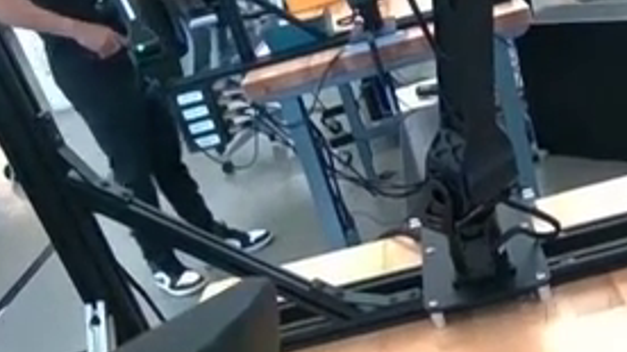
1. Looking at this photo, what's the depth of the person at pixel (87, 28) (metres)?
2.32 m
2. The spot at (173, 87) is how far from the camera (metres)?
2.02 m
3. Could you estimate how far the spot at (182, 344) is from the camera (metres)?
0.08 m
4. What is the distance between the spot at (587, 198) and the person at pixel (87, 28), measured point to point (metres)?
1.86 m
